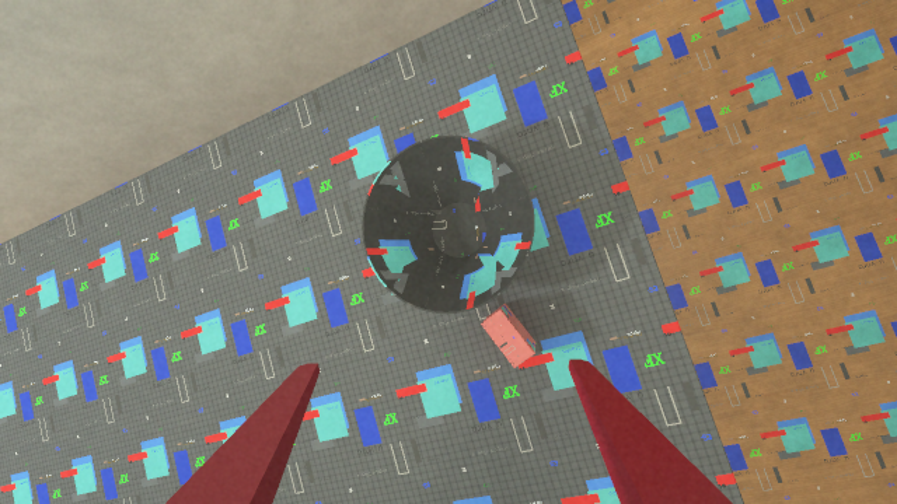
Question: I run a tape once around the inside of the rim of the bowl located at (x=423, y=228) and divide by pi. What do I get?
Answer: 21.2 centimeters

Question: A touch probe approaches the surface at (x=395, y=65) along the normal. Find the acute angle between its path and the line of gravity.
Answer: 0°

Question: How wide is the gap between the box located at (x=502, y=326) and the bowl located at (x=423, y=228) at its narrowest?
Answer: 2.8 centimeters

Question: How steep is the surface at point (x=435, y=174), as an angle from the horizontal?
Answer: 52°

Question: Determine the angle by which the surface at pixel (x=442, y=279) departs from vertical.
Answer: 38°

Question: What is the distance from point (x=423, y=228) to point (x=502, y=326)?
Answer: 17.9 centimeters

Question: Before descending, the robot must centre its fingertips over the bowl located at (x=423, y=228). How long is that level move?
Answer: 11.4 centimeters

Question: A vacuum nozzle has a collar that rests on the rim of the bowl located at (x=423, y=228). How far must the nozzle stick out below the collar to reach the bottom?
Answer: 8.7 centimeters

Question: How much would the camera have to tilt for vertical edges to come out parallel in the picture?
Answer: 76°

